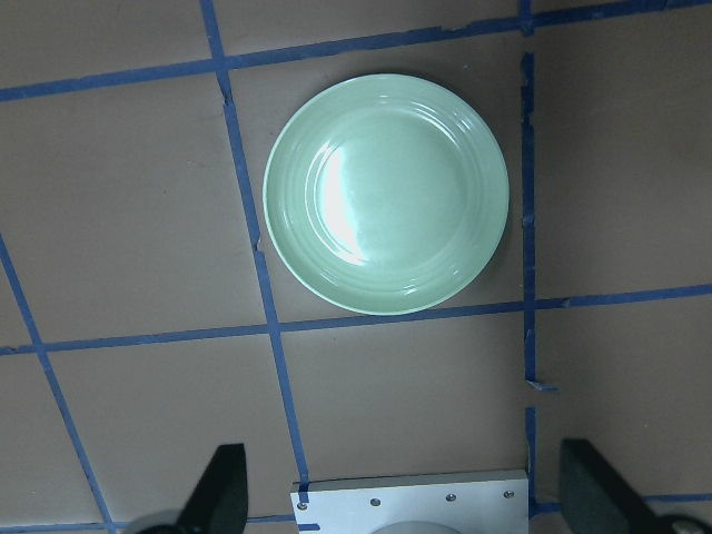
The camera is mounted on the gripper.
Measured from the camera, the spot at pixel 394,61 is 39.9 cm away.
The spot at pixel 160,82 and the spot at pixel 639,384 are 50.7 cm apart.
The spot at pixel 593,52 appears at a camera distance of 39.0 cm.
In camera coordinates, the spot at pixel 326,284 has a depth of 46.2 cm.
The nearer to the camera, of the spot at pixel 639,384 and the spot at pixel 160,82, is the spot at pixel 160,82.
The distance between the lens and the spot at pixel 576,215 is 43.6 cm.
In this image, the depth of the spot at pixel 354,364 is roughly 50.2 cm.
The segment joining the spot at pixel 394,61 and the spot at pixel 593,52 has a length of 15.1 cm.
